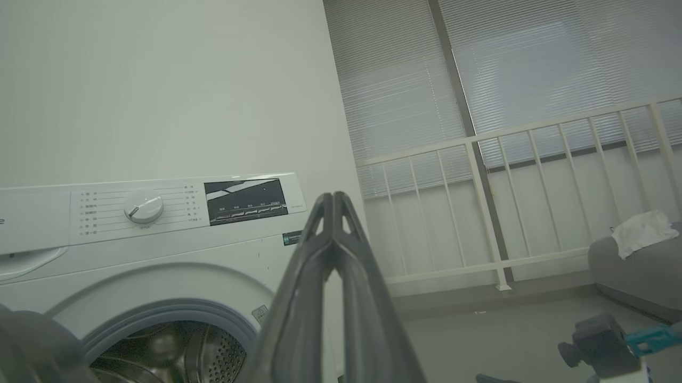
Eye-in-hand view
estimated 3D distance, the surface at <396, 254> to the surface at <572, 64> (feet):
6
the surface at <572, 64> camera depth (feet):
6
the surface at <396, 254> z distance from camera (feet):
6
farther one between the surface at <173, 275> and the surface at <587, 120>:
surface at <587, 120>
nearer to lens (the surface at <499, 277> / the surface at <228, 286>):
surface at <228, 286>
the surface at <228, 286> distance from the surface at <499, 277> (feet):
6
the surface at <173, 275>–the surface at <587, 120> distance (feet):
8
